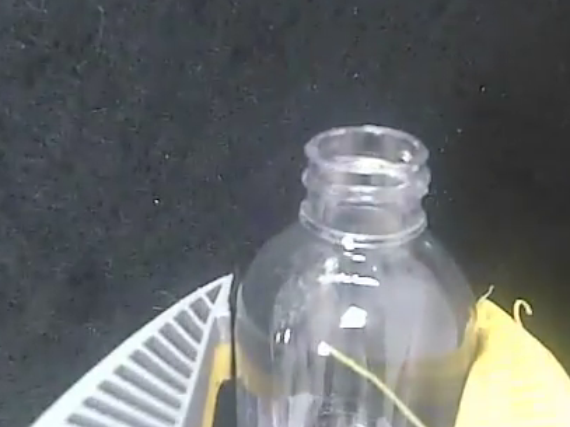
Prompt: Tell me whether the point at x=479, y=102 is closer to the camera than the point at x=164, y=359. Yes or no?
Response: no

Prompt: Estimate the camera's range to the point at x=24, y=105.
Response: The point at x=24, y=105 sits about 169 mm away.

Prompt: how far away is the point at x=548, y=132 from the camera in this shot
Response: Its depth is about 169 mm.

